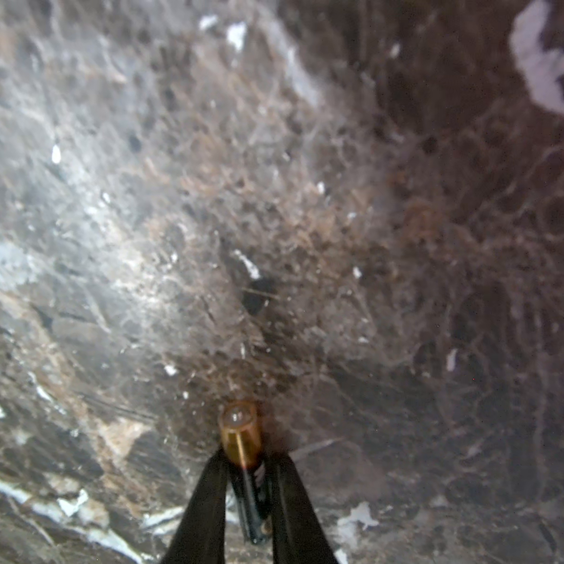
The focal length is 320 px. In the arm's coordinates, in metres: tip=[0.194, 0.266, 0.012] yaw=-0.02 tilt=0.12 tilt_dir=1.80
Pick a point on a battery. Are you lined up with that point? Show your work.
Battery: at (240, 431)
Where the gripper would land: (243, 473)
Offset right in the image ≈ 0.000 m
Offset up in the image ≈ 0.019 m
Image right, in the arm's axes = (cos(yaw), sin(yaw)) = (cos(-0.02), sin(-0.02)) = (1.000, -0.020)
Image up, in the arm's axes = (-sin(yaw), cos(yaw)) = (0.020, 1.000)
Move = offset right × image right + offset up × image up = 0.000 × (1.000, -0.020) + 0.019 × (0.020, 1.000) = (0.000, 0.019) m
New position = tip + move = (0.194, 0.266) + (0.000, 0.019) = (0.194, 0.285) m
Length of the move = √(0.000² + 0.019²) = 0.019 m
Lined up (within 0.02 m)? 0.019 < 0.02, so yes
